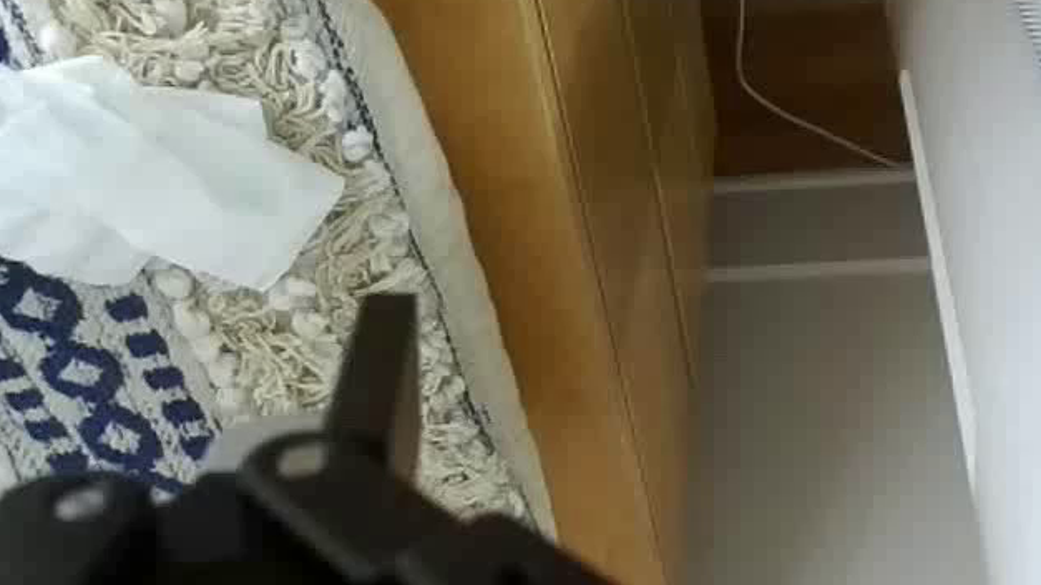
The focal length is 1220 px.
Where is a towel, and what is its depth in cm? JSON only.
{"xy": [62, 172], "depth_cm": 43.4}
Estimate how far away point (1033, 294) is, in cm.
59.8
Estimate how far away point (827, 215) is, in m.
1.358
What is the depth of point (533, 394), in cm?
68.1
